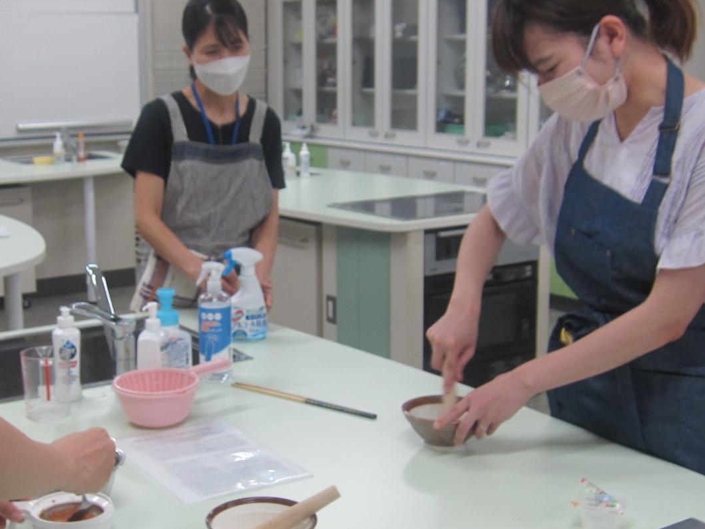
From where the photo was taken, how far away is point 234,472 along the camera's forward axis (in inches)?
61.1

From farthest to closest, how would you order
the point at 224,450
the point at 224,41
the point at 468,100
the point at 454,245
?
1. the point at 468,100
2. the point at 454,245
3. the point at 224,41
4. the point at 224,450

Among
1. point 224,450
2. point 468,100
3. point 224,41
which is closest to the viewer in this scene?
point 224,450

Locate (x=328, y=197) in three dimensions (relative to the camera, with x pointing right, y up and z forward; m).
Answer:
(-0.11, 0.29, 4.35)

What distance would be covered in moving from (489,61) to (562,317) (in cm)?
422

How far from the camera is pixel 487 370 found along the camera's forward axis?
4.11 metres

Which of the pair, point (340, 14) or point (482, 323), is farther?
point (340, 14)

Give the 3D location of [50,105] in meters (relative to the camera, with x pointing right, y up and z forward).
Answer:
(-2.10, 1.11, 6.72)

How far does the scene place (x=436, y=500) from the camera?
4.83 feet

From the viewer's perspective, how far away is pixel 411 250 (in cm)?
374

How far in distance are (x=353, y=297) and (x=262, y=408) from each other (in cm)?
214

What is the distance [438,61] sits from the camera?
6188 millimetres

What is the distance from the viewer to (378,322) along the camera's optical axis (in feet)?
12.7

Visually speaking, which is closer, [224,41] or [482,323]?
[224,41]

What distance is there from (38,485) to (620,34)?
1.15 metres

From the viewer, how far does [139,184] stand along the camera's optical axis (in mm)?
2606

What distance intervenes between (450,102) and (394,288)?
280cm

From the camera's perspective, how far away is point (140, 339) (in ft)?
6.19

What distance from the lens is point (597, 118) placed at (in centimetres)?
172

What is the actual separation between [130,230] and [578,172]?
4942 millimetres

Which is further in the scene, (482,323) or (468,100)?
(468,100)

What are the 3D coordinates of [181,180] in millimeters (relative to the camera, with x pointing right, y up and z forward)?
(-456, 223, 2617)

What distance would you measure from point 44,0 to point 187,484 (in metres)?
5.81
